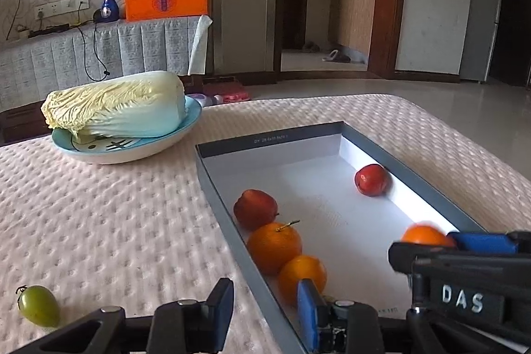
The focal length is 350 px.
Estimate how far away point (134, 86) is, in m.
0.380
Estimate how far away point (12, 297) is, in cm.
21.4
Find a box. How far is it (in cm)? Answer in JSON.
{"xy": [307, 167], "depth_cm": 37.3}
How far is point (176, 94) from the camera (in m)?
0.399
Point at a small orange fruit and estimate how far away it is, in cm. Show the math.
Location: (302, 267)
Opposite edges: (279, 289), (324, 266)
Size in pixels = sqrt((324 - 279)**2 + (289 - 266)**2) = 51 px
Actual size ~ 3.2 cm
Distance from the camera = focal length * actual size / size in pixels = 350 * 3.2 / 51 = 22.0 cm
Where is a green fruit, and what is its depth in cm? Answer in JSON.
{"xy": [36, 301], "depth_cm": 19.0}
